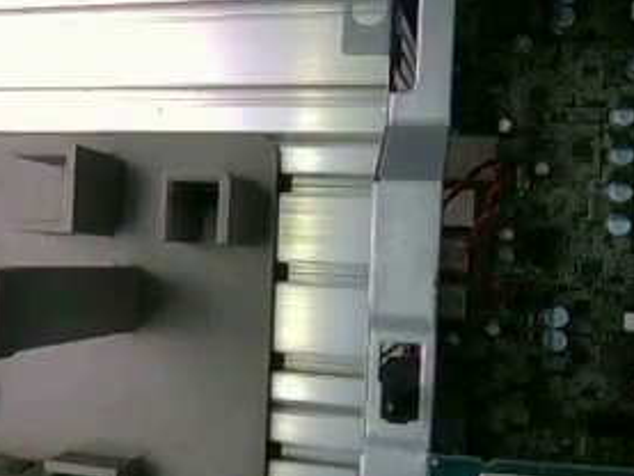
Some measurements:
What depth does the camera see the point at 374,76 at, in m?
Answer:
0.327 metres
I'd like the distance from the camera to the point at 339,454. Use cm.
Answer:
32.9 centimetres
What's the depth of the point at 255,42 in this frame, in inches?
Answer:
13.3 inches
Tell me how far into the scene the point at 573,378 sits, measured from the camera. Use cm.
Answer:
30.5 centimetres
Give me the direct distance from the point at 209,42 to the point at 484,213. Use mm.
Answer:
122 millimetres
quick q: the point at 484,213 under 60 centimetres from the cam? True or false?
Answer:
True
